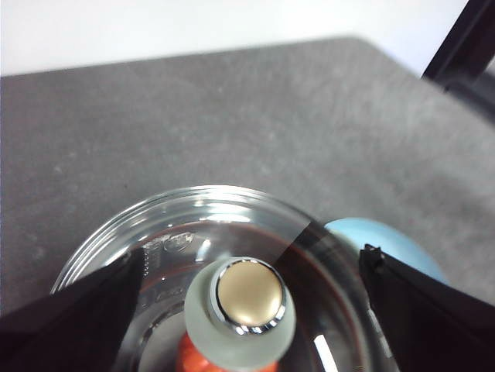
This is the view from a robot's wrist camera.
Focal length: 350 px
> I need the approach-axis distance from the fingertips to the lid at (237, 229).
About 178 mm along the axis.
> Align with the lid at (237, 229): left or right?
Left for the lid at (237, 229).
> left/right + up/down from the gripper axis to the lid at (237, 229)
Move 14 mm left and 80 mm down.
